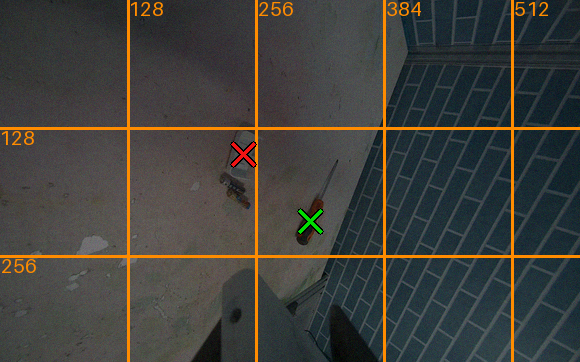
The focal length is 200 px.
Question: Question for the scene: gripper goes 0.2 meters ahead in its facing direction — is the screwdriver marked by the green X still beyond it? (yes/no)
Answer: yes

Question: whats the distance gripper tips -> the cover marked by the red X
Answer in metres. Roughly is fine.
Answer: ~0.21 meters

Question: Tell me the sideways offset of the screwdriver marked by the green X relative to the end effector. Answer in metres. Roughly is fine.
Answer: right: 0.07 meters

